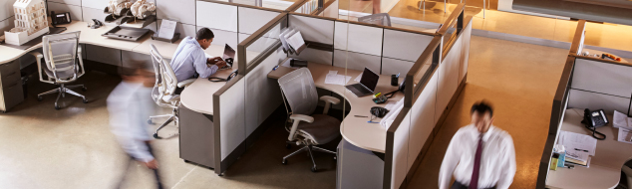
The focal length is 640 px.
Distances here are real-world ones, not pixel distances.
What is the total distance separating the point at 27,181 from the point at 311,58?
238 centimetres

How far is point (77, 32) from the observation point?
5.38 meters

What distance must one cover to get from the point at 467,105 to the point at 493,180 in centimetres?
247

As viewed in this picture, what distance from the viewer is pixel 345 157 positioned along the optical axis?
4228mm

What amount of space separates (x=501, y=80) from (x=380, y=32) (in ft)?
6.47

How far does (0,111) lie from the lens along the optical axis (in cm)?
538

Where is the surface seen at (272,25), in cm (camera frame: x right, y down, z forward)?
(-33, -53, 492)

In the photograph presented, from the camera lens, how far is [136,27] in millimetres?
5893

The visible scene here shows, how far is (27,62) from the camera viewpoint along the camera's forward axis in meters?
5.97

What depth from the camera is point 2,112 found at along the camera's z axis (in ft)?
17.6

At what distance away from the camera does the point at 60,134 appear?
5026mm

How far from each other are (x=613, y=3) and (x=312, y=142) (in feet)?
10.1

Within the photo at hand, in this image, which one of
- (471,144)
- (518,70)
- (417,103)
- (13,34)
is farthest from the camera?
(518,70)

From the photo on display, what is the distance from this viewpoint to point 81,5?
20.1 feet

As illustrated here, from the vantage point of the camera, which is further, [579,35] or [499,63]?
[499,63]

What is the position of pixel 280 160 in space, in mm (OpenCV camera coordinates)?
(-270, 505, 4865)

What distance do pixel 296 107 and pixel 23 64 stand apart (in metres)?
2.90

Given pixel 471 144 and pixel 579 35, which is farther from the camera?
pixel 579 35

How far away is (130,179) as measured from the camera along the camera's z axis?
4515 millimetres

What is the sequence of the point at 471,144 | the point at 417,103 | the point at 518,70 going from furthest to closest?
the point at 518,70 > the point at 417,103 > the point at 471,144

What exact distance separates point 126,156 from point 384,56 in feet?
7.10

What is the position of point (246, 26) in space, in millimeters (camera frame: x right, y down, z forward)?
(-603, -594, 5551)

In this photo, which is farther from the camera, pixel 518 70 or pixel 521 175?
pixel 518 70
